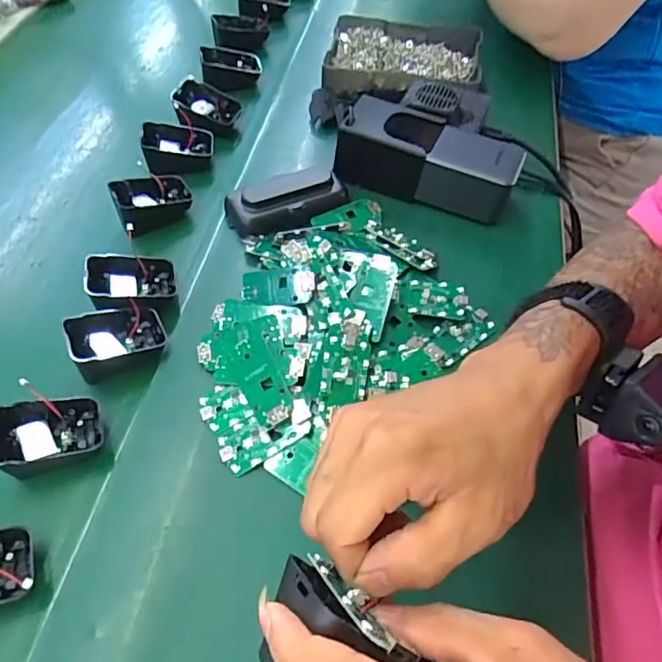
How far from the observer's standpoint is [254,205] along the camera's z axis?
47.0cm

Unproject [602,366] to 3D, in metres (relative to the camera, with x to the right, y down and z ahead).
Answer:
(0.146, 0.019, 0.312)

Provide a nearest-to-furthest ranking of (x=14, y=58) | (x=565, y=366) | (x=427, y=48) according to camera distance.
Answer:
(x=565, y=366), (x=427, y=48), (x=14, y=58)

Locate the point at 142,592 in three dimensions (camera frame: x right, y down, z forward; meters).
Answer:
(-0.110, 0.151, 0.309)

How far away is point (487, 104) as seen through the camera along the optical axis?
1.820 feet

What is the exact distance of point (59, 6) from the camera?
0.788 m

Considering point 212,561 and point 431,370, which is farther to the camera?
point 431,370

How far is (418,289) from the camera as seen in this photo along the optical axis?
443 millimetres

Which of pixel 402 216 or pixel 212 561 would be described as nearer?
pixel 212 561

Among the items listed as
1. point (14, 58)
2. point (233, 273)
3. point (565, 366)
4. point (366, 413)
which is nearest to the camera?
point (366, 413)

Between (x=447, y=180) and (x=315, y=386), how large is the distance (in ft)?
0.766

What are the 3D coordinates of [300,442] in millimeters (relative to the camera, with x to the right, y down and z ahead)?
(-21, 74, 361)

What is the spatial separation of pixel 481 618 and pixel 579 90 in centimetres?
66.1

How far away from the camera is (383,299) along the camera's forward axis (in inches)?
16.18

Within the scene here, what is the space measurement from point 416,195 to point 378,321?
156 mm

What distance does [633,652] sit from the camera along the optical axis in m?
0.365

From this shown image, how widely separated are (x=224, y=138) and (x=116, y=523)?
1.365ft

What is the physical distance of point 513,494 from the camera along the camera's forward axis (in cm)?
22.7

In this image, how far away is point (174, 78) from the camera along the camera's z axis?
0.773 meters

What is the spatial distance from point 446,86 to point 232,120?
0.718ft

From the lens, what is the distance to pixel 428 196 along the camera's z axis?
0.505 meters

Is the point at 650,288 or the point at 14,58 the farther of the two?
the point at 14,58

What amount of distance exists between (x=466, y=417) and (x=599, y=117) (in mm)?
621
